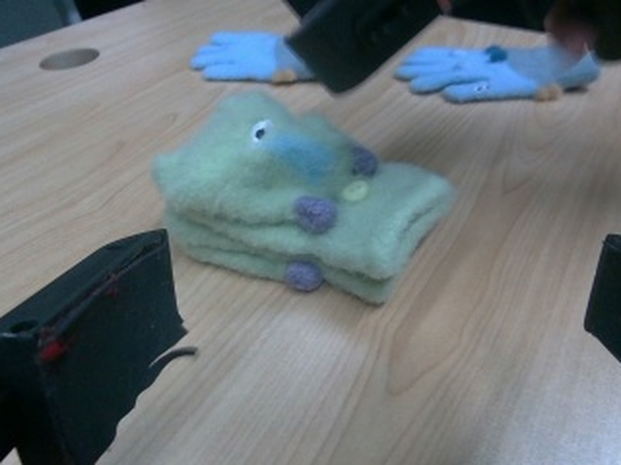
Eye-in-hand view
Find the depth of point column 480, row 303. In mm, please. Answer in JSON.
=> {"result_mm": 166}
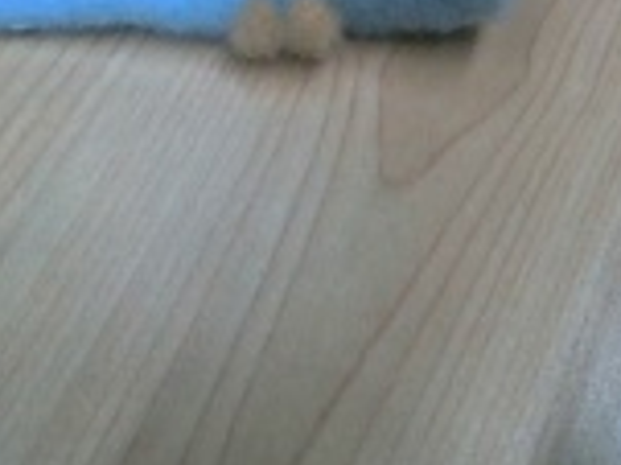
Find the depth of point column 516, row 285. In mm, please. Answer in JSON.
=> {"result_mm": 133}
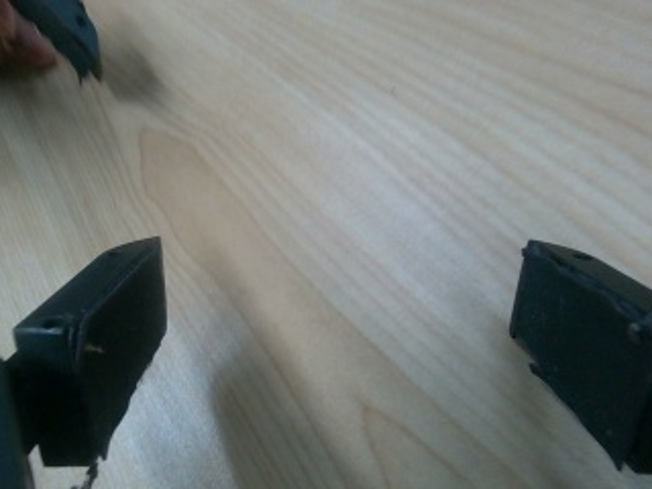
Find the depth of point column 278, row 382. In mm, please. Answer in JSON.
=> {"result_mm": 107}
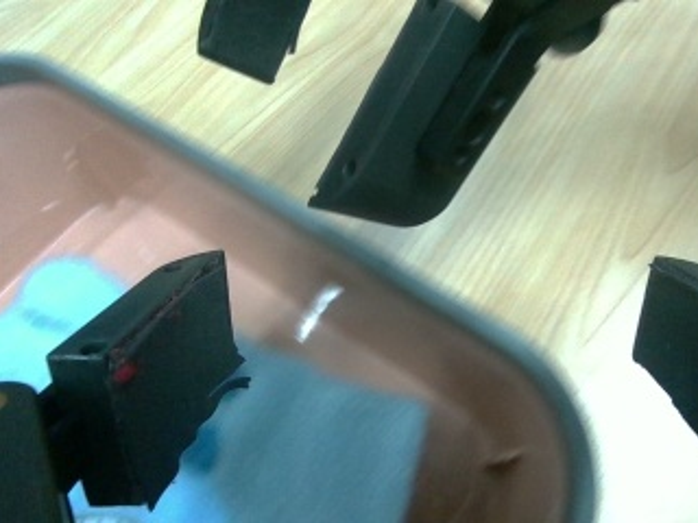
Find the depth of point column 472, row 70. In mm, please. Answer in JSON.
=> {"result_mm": 72}
